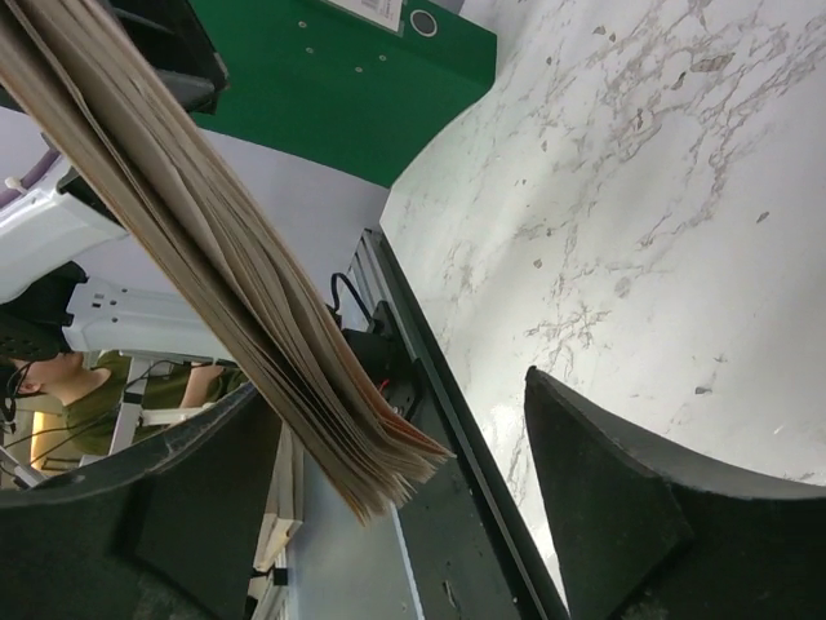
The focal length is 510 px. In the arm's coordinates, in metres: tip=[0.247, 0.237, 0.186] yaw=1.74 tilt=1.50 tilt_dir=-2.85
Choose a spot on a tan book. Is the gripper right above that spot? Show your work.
Tan book: pixel (72, 70)
Spot straight below the gripper: (754, 456)
Error right in the image ≈ 0.052 m (measured parallel to the ground, though from here the point appears left of the landing spot)
Error up in the image ≈ 0.015 m
Image right, in the arm's axes = (cos(yaw), sin(yaw)) = (cos(1.74), sin(1.74)) = (-0.168, 0.986)
Image up, in the arm's axes = (-sin(yaw), cos(yaw)) = (-0.986, -0.168)
Move = error right × image right + error up × image up = 0.052 × (-0.168, 0.986) + 0.015 × (-0.986, -0.168) = (-0.024, 0.049) m
Goal = tip + move = (0.247, 0.237) + (-0.024, 0.049) = (0.223, 0.286) m
Distance to move = √((-0.024)² + 0.049²) = 0.055 m
Lined up (within 0.02 m)? 0.055 ≥ 0.02, so no
